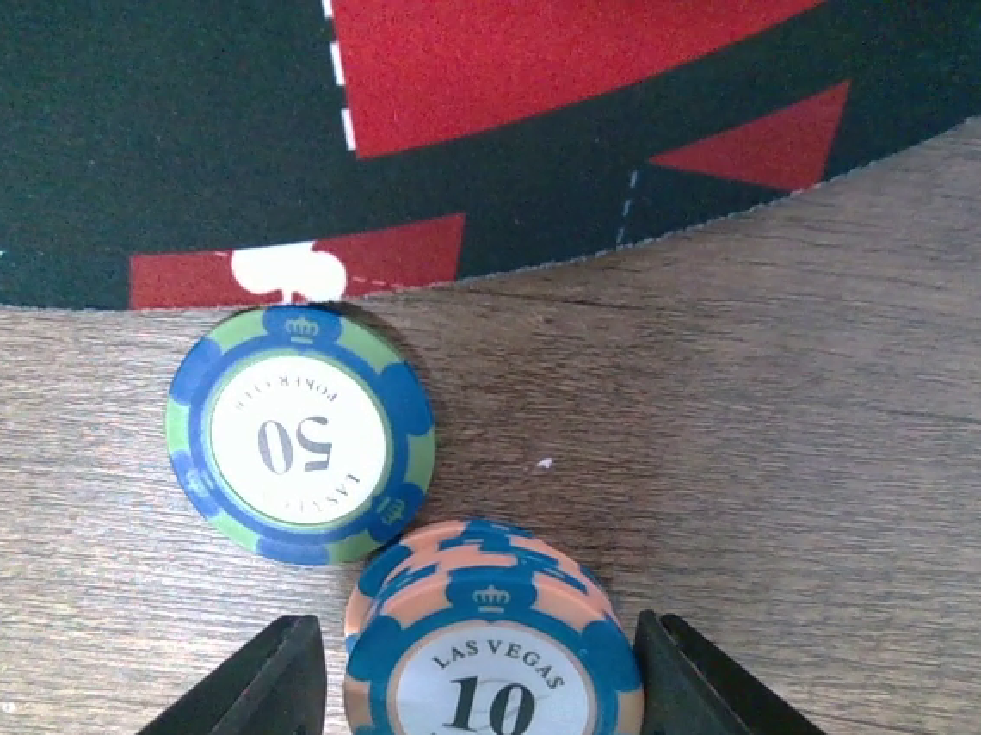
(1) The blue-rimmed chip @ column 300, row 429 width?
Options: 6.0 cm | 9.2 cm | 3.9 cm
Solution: 3.9 cm
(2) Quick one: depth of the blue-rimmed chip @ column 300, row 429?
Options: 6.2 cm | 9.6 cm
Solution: 9.6 cm
